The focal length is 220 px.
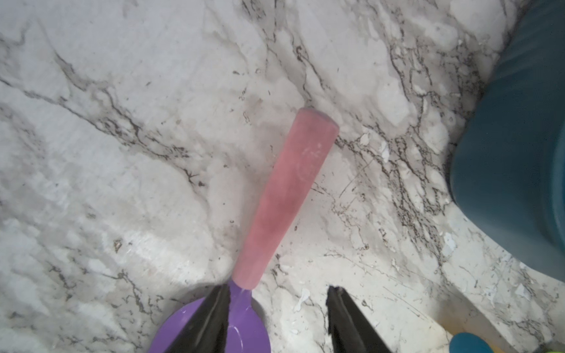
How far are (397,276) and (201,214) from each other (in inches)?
5.81

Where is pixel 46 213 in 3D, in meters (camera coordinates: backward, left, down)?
(-0.117, 0.131, 0.019)

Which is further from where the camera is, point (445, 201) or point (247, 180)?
point (445, 201)

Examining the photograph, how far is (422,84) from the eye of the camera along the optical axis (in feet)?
0.535

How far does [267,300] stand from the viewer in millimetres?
145

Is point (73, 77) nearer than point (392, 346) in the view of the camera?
Yes

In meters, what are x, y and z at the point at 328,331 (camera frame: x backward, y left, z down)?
(-0.155, -0.032, 0.102)

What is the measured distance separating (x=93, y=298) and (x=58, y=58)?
5.04 inches

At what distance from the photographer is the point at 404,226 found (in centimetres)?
16.5

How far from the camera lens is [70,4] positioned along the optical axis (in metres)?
0.116

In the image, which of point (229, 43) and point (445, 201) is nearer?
point (229, 43)

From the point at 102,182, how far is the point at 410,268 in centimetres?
21.4

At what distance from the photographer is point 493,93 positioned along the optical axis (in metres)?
0.157

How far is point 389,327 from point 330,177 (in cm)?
11.5

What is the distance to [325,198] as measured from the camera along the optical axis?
15.1 centimetres

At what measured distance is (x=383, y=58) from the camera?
156 millimetres

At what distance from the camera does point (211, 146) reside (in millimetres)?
134

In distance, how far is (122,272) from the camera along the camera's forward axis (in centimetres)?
12.6

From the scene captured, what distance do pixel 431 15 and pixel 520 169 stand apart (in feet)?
0.385

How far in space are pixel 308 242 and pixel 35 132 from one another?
0.553 feet

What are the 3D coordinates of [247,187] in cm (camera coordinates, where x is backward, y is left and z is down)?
(-14.0, 2.2, 0.7)
